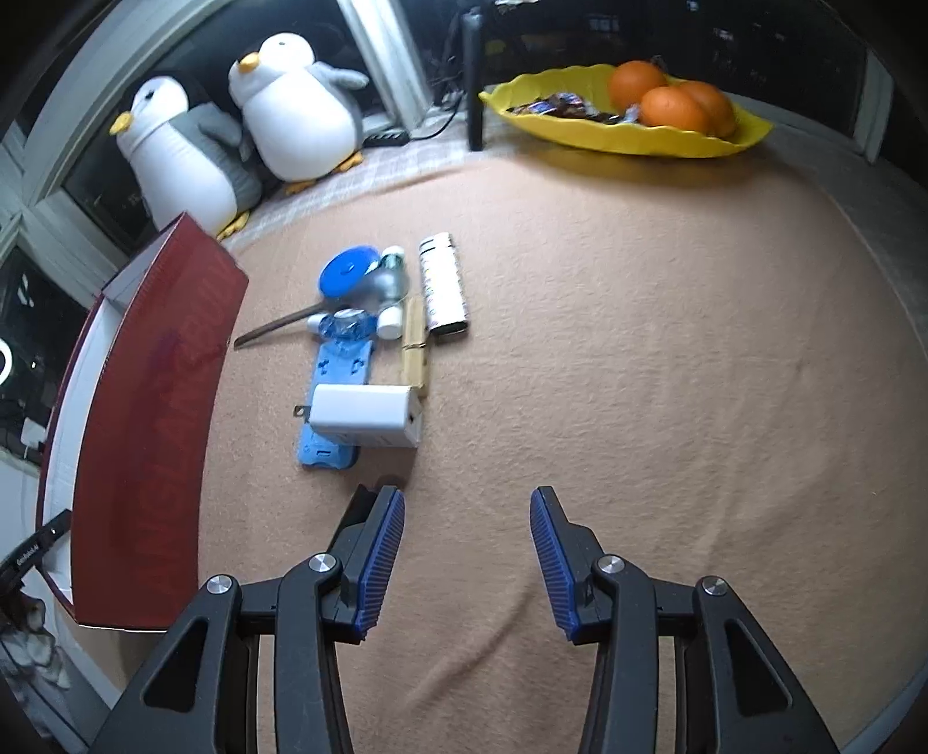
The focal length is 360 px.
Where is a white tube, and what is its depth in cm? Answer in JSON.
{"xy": [444, 285], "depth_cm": 20.9}
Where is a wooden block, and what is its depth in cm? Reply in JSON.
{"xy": [415, 354], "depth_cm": 19.1}
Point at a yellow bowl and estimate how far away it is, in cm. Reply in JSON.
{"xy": [627, 128], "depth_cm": 18.7}
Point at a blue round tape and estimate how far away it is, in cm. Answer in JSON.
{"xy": [345, 273], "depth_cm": 23.0}
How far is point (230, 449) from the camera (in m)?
0.211
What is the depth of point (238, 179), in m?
0.316
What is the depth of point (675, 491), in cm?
14.3
